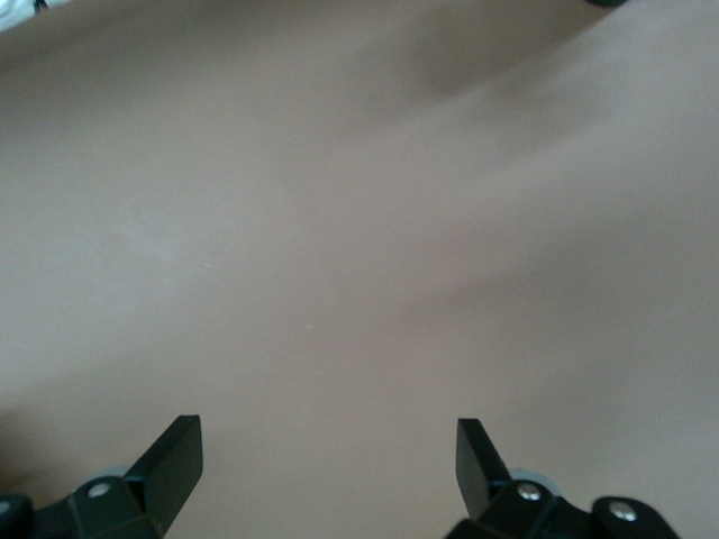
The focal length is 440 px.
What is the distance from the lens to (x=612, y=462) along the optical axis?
1.913 ft

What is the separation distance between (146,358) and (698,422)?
2.395ft

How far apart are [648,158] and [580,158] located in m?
0.087

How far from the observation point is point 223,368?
0.547 m

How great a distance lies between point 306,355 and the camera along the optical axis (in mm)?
548

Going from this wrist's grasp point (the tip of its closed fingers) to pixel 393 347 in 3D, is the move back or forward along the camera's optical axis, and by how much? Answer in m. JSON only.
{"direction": "forward", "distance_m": 0.387}

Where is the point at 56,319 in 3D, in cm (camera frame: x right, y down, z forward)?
(-37.7, 6.0, 53.1)

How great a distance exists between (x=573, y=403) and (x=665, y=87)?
412 mm

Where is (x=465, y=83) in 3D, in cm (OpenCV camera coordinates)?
(12.3, -22.3, 51.4)

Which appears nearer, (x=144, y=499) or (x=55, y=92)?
(x=144, y=499)

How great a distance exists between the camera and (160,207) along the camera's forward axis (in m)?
0.519

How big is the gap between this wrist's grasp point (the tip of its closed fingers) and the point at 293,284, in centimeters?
38.2

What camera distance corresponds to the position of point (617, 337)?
0.560 meters

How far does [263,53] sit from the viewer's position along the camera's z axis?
0.502 metres

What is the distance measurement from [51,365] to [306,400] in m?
0.321

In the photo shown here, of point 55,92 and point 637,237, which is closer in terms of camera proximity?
point 55,92

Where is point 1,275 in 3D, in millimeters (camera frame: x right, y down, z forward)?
(-437, 5, 522)

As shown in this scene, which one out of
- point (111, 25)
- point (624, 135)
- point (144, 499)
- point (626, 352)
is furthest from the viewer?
point (626, 352)

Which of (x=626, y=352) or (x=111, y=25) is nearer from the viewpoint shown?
(x=111, y=25)

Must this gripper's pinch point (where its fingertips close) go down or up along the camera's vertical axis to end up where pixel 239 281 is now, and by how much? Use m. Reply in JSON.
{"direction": "up", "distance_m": 0.047}

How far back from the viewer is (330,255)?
21.00 inches

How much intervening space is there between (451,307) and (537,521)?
1.503 ft

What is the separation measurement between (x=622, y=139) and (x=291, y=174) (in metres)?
0.407

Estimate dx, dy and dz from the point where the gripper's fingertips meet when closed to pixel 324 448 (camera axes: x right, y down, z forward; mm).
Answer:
(-39, 171, 401)

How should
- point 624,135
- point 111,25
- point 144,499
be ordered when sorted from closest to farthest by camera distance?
point 144,499 < point 111,25 < point 624,135

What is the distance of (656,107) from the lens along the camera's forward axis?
52.6 cm

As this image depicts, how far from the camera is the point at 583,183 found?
534mm
